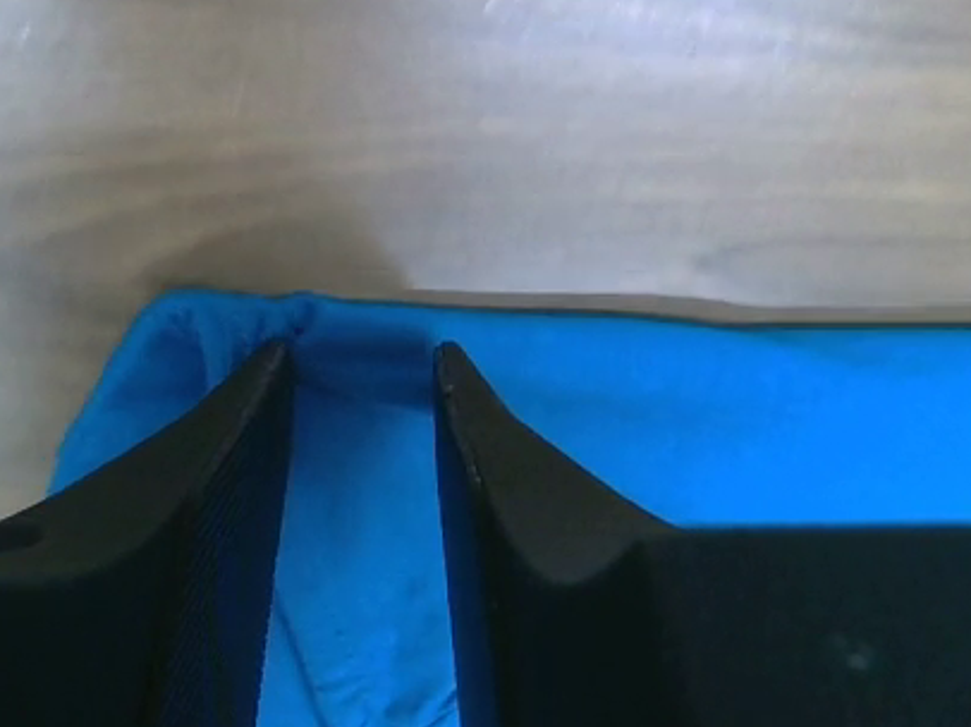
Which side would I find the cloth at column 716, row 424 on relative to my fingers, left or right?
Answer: Right.
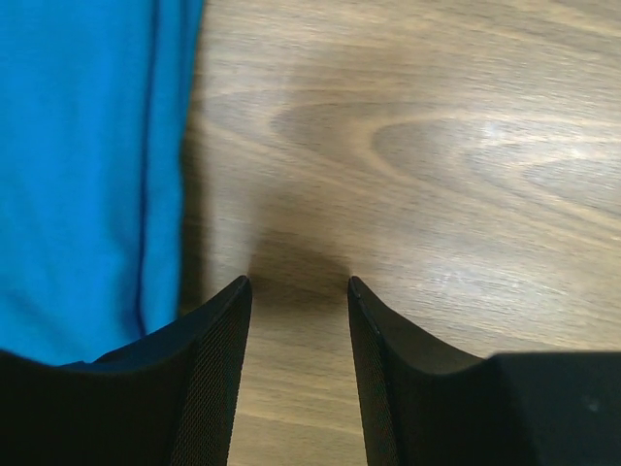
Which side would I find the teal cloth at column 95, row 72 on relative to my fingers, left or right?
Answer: Left.
